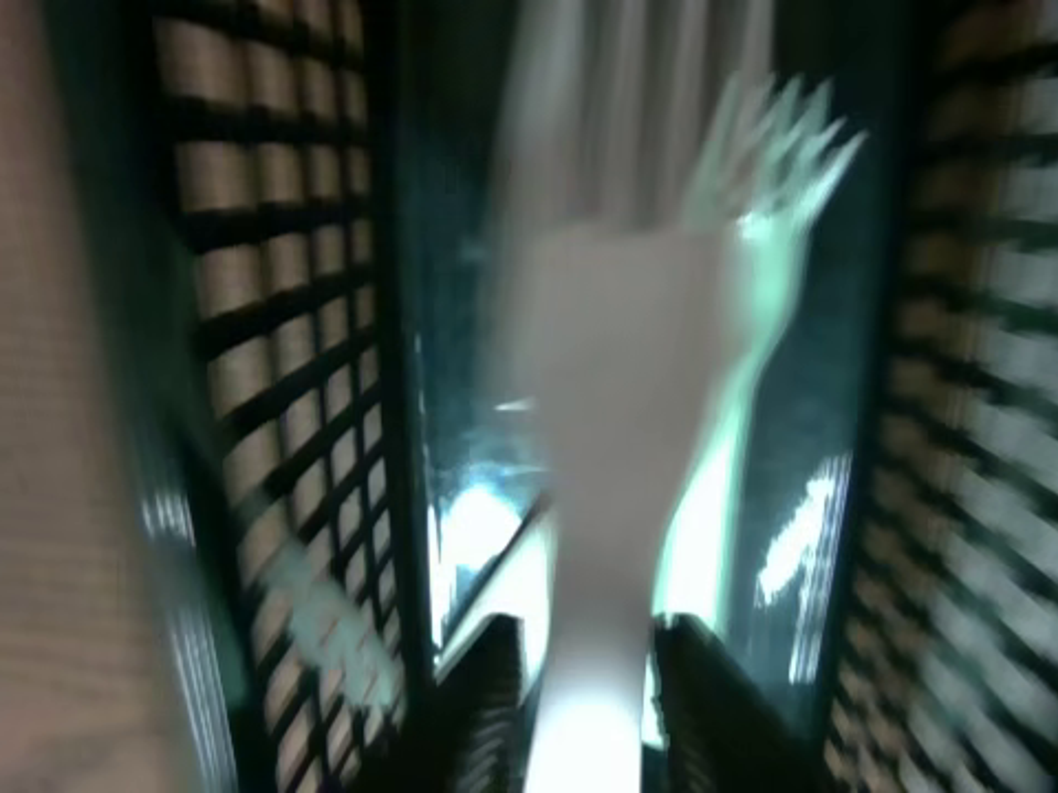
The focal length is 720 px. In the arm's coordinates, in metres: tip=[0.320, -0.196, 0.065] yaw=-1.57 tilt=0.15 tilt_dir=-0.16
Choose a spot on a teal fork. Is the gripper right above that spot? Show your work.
Teal fork: at (765, 263)
Where the gripper would land: (570, 476)
Error right in the image ≈ 0.038 m
Error up in the image ≈ 0.044 m
Image right, in the arm's axes = (cos(yaw), sin(yaw)) = (cos(-1.57), sin(-1.57)) = (0.001, -1.000)
Image up, in the arm's axes = (-sin(yaw), cos(yaw)) = (1.000, 0.001)
Move = error right × image right + error up × image up = 0.038 × (0.001, -1.000) + 0.044 × (1.000, 0.001) = (0.044, -0.038) m
Goal = tip + move = (0.320, -0.196) + (0.044, -0.038) = (0.364, -0.234) m
Length of the move = √(0.044² + (-0.038)²) = 0.058 m
Lined up (within 0.02 m)? 0.058 ≥ 0.02, so no
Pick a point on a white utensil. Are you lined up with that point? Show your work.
White utensil: at (609, 351)
Where the gripper would land: (570, 476)
Error right in the image ≈ 0.007 m
Error up in the image ≈ 0.027 m
Image right, in the arm's axes = (cos(yaw), sin(yaw)) = (cos(-1.57), sin(-1.57)) = (0.001, -1.000)
Image up, in the arm's axes = (-sin(yaw), cos(yaw)) = (1.000, 0.001)
Move = error right × image right + error up × image up = 0.007 × (0.001, -1.000) + 0.027 × (1.000, 0.001) = (0.027, -0.007) m
Goal = tip + move = (0.320, -0.196) + (0.027, -0.007) = (0.347, -0.203) m
Length of the move = √(0.027² + (-0.007)²) = 0.028 m
Lined up (within 0.02 m)? 0.028 ≥ 0.02, so no
